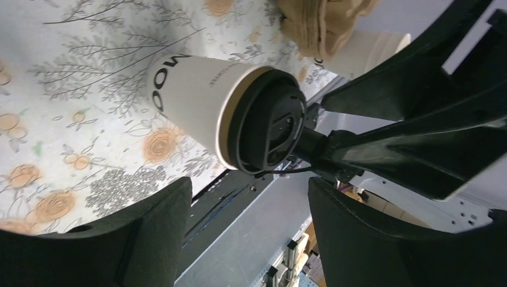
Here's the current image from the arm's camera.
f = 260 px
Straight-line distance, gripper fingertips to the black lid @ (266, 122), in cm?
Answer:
4.5 cm
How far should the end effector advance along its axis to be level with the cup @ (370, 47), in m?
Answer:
0.275 m
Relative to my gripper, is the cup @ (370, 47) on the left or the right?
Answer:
right
